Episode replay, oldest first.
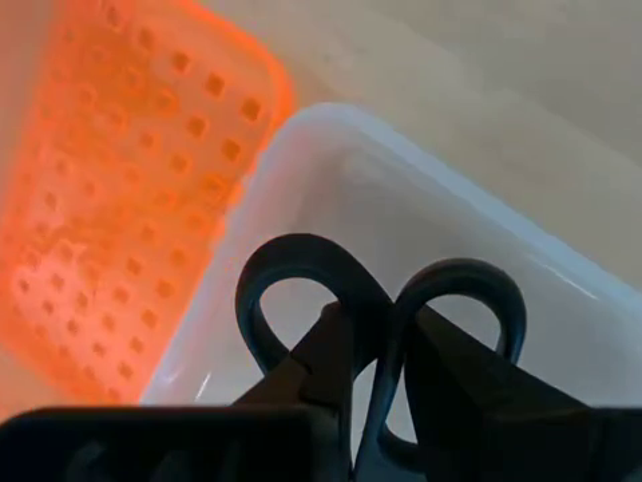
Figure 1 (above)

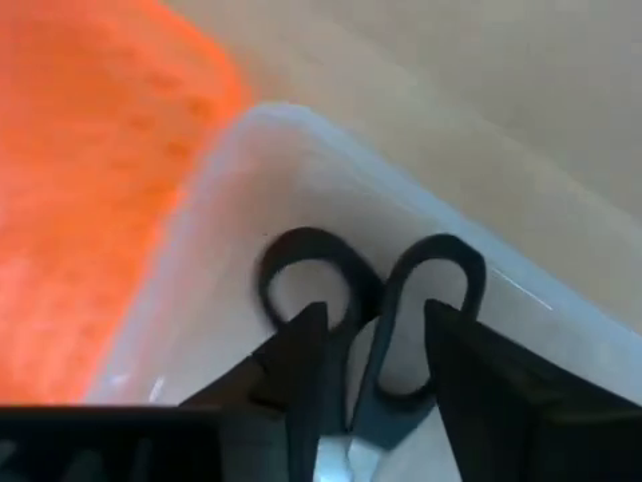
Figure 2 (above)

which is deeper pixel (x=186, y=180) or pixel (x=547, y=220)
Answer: pixel (x=186, y=180)
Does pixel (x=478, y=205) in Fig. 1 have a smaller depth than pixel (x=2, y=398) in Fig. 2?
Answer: Yes
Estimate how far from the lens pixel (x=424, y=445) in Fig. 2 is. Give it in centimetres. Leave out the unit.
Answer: 14.9
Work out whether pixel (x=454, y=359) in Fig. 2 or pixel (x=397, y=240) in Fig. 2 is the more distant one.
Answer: pixel (x=397, y=240) in Fig. 2
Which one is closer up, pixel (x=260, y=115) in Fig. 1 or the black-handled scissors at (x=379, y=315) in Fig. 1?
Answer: black-handled scissors at (x=379, y=315) in Fig. 1
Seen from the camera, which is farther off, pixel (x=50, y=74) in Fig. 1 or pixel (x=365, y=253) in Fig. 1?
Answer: pixel (x=50, y=74) in Fig. 1
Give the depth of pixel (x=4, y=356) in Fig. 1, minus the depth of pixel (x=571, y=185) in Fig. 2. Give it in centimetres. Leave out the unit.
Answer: 10.1
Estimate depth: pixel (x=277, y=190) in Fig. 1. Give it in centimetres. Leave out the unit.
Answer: 15.7
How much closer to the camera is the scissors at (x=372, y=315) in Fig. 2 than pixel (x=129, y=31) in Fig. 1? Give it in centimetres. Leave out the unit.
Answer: 2.8
